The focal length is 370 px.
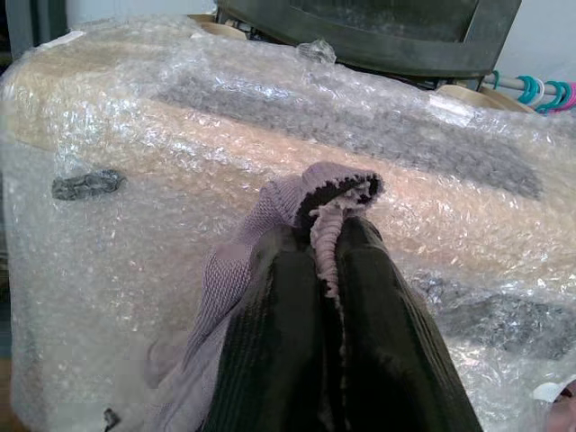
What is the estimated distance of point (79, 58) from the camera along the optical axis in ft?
0.886

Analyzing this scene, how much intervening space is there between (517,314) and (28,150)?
366 mm

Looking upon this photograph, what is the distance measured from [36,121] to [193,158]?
11.6cm

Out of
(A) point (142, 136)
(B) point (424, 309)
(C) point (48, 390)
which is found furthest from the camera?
(C) point (48, 390)

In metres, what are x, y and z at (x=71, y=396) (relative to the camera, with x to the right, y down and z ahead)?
(-0.198, 0.169, 0.334)

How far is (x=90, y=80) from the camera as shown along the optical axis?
0.816 ft

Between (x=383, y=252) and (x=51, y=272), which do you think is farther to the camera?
(x=51, y=272)

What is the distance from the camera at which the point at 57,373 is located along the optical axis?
32.6cm

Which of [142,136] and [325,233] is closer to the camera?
[325,233]

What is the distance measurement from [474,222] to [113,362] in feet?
0.999

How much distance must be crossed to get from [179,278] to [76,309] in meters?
0.099

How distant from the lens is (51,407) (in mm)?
346

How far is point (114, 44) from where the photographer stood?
30.7 centimetres

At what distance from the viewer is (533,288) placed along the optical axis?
25.1 centimetres

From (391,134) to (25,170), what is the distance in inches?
10.75

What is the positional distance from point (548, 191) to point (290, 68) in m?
0.222

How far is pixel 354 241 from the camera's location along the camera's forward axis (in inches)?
2.89

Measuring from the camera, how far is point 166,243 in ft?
0.868

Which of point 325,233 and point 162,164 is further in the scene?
point 162,164

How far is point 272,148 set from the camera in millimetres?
244

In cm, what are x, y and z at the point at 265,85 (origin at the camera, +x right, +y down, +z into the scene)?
(-1.8, -10.1, 29.4)

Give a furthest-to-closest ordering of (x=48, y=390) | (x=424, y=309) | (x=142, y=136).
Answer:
(x=48, y=390) > (x=142, y=136) > (x=424, y=309)

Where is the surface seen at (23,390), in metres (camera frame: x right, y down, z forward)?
(-0.252, 0.170, 0.349)
